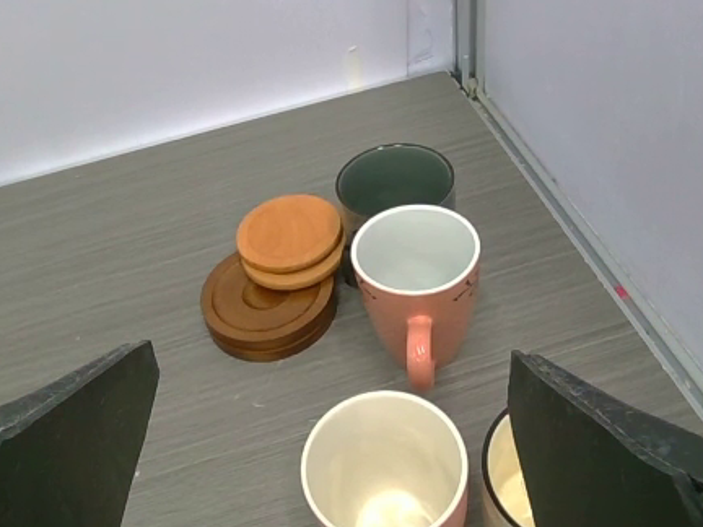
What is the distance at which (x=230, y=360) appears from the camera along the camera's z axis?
1.625 feet

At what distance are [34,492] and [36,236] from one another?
61.4 cm

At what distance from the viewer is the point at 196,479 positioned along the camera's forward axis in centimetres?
42.6

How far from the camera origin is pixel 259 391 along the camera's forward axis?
18.52 inches

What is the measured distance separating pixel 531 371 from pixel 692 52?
36.4 centimetres

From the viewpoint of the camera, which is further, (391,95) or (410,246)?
(391,95)

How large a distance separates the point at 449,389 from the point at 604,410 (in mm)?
356

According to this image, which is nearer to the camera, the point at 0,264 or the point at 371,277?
the point at 371,277

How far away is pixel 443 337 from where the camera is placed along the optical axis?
421 mm

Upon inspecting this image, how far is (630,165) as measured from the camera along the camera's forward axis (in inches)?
19.79

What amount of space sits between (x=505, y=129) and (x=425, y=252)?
1.008ft

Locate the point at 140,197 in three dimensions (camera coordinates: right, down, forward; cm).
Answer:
(-21.9, -6.8, 66.1)

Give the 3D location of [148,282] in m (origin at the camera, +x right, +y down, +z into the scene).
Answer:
(-0.182, 0.017, 0.569)

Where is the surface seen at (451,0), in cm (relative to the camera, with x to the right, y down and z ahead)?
(11.4, -30.0, 74.0)

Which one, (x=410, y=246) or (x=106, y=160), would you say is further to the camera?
(x=106, y=160)

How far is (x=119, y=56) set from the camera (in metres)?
0.682

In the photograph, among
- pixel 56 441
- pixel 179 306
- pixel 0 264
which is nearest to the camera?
pixel 56 441

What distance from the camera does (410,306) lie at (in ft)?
1.290

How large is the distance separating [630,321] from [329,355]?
0.743 ft

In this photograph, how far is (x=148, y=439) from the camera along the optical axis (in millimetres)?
452

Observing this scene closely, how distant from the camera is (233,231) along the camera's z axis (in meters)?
0.604

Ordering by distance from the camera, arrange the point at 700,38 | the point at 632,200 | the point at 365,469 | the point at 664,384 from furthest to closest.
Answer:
the point at 632,200 → the point at 664,384 → the point at 700,38 → the point at 365,469

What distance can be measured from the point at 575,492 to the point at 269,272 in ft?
1.358
